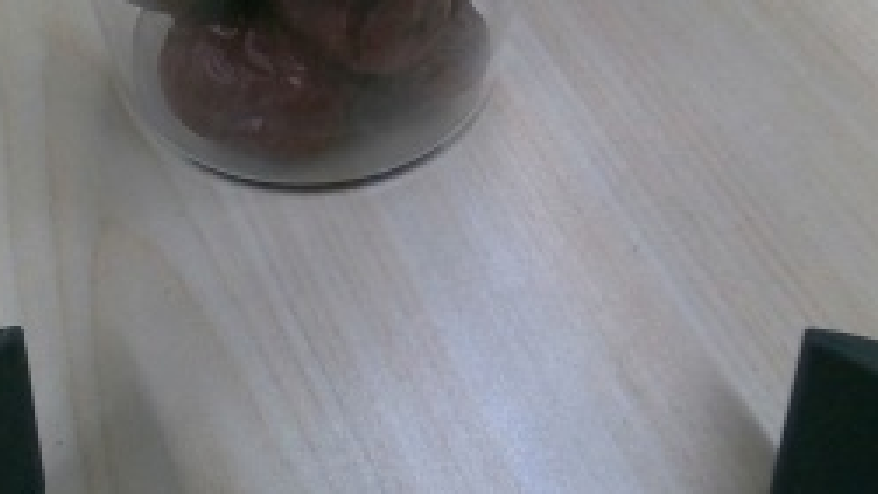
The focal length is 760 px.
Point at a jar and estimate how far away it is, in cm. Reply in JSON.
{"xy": [299, 5], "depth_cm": 9.3}
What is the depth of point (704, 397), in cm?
10.2
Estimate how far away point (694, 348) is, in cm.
10.5
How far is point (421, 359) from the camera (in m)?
0.104
